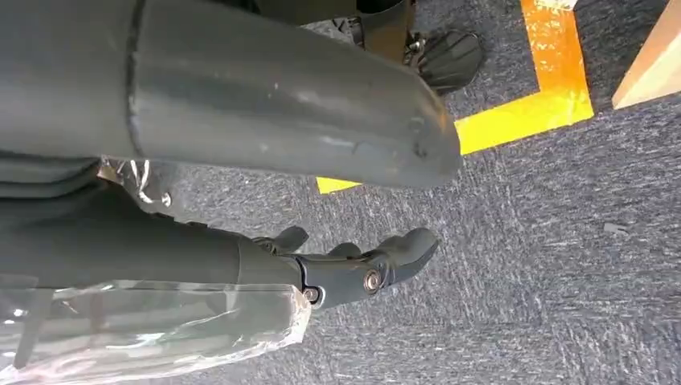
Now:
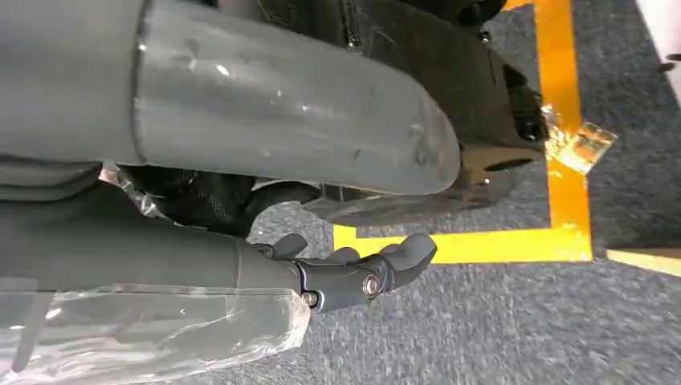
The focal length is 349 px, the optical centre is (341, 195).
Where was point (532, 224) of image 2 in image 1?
[517, 94]
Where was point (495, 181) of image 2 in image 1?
[464, 55]
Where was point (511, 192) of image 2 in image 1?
[485, 62]
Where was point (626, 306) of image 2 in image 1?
[645, 162]
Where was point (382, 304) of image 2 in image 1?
[376, 225]
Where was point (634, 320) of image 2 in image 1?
[656, 176]
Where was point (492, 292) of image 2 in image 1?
[485, 184]
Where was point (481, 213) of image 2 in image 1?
[456, 97]
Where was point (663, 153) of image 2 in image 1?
out of view
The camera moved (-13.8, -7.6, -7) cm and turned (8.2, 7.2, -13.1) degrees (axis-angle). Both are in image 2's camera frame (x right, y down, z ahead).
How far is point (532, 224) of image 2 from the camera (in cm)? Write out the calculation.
Match in image 1: (517, 94)
Lens distortion: small
Corrected for the turn = (517, 94) rotated by (-8.2, -7.2, 13.1) degrees = (473, 184)
Parallax in x = 473 - 532 = -59 px
Pixels from centre = 473 - 341 = 132 px
Depth = (focal length * move right - pixels from centre * move ahead) / parallax = (349 * (-13.8) - 132 * (-7)) / (-59) = (-4816.2 - (-924)) / (-59) = -3892.2 / (-59) = 66.0 cm
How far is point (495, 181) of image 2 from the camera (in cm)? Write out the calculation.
Match in image 1: (464, 55)
Lens distortion: small
Corrected for the turn = (464, 55) rotated by (-8.2, -7.2, 13.1) degrees = (434, 138)
Parallax in x = 434 - 495 = -61 px
Pixels from centre = 434 - 341 = 93 px
Depth = (focal length * move right - pixels from centre * move ahead) / parallax = (349 * (-13.8) - 93 * (-7)) / (-61) = (-4816.2 - (-651)) / (-61) = -4165.2 / (-61) = 68.3 cm
